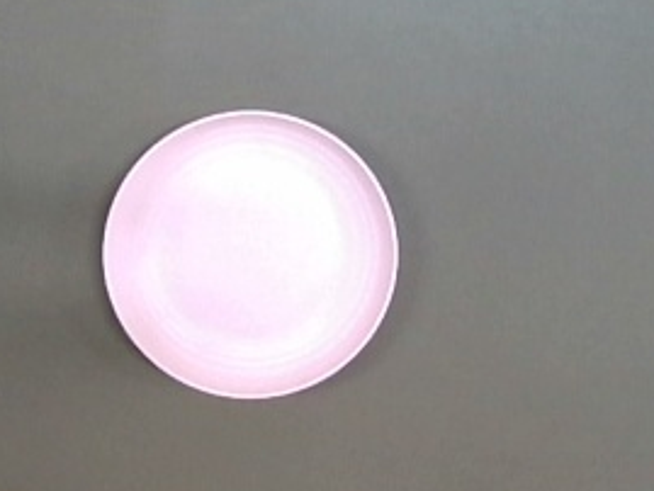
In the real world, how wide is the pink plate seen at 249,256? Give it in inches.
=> 7.8 inches
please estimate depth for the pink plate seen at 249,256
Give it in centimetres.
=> 64.5 centimetres
